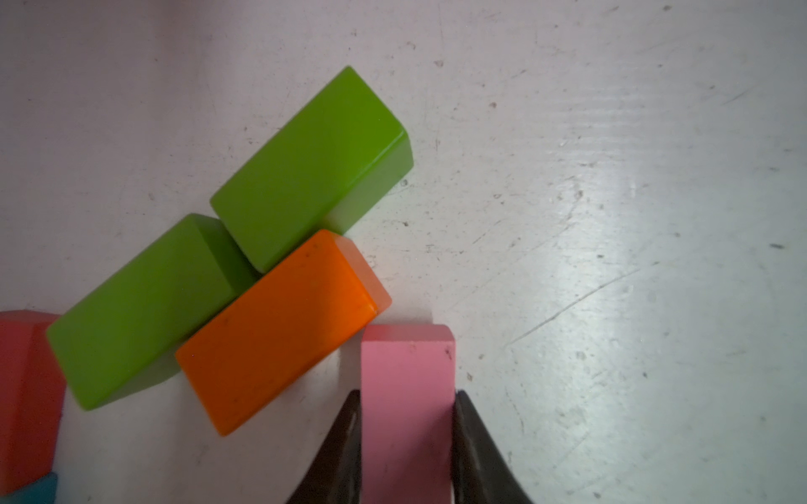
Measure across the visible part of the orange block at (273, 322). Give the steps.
Physical span ≈ 2.9 cm
Edge pixels: (247, 290), (310, 368)
Span in pixels = √((310 − 247)² + (368 − 290)²) = 100 px
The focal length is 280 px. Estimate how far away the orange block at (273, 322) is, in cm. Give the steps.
Distance from the camera = focal length × physical span / span in pixels = 280 × 2.9 / 100 = 8.1 cm
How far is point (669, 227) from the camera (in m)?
0.101
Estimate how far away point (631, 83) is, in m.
0.106
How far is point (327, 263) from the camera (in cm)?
8.3
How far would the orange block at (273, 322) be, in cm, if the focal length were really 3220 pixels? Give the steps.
Distance from the camera = focal length × physical span / span in pixels = 3220 × 2.9 / 100 = 93.4 cm
